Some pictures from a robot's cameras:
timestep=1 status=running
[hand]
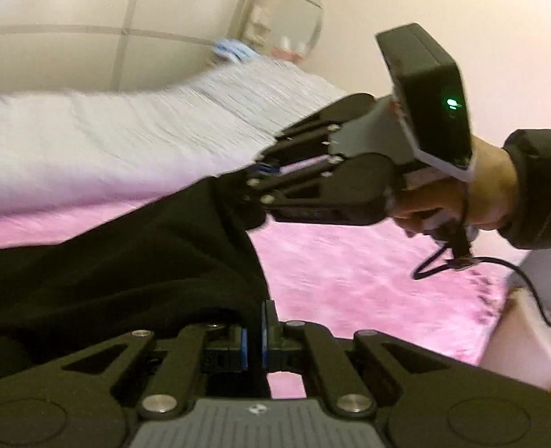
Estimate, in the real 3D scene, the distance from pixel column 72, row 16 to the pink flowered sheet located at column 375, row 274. ~203.6 centimeters.
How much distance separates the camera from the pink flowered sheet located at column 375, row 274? ~88.6 centimeters.
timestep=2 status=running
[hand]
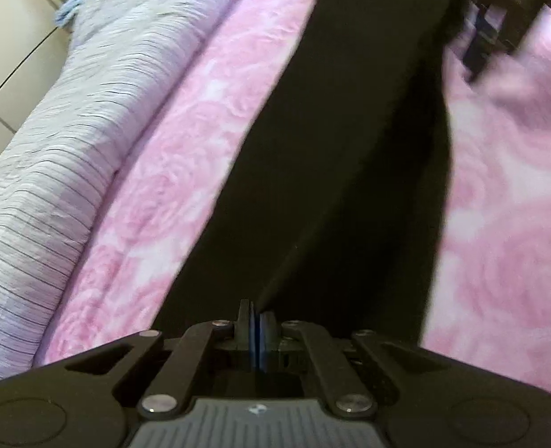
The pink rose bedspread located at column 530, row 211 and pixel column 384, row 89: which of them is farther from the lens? Pixel column 384, row 89.
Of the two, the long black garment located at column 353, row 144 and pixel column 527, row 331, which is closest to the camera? Pixel column 527, row 331.
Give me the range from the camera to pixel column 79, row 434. ~4.5 centimeters.
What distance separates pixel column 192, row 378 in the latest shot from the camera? ~6.8 centimeters.
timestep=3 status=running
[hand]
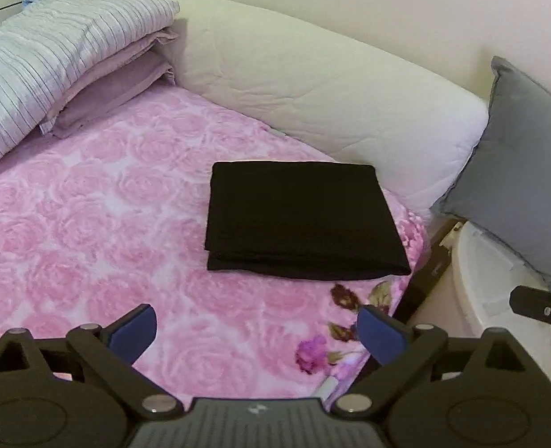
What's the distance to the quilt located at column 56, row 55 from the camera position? ~54.4 centimeters.
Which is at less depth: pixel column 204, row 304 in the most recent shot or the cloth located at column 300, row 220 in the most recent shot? Pixel column 204, row 304 in the most recent shot.
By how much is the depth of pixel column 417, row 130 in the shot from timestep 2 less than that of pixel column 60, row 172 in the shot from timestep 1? 36.2 centimeters.
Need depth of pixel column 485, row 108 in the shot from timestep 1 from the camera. ~120.8 centimeters.
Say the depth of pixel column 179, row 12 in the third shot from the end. ~177.8 centimeters.
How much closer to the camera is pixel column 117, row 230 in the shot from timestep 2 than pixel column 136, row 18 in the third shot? 24.0 centimeters.
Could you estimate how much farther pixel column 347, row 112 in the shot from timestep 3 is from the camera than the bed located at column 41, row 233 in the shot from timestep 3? ~18.6 centimeters.
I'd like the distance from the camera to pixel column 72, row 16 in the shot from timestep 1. ~137.3 centimeters.
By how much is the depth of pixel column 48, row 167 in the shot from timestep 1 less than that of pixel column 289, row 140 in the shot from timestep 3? 17.2 centimeters.
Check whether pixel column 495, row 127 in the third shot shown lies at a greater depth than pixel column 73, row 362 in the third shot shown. Yes.
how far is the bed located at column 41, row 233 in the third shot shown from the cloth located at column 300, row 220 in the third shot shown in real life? ~48.2 centimeters.
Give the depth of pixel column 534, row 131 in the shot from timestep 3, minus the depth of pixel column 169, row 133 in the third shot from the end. -42.9 centimeters.
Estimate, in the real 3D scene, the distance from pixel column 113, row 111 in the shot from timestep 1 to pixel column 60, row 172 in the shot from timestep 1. ~47.7 centimeters.
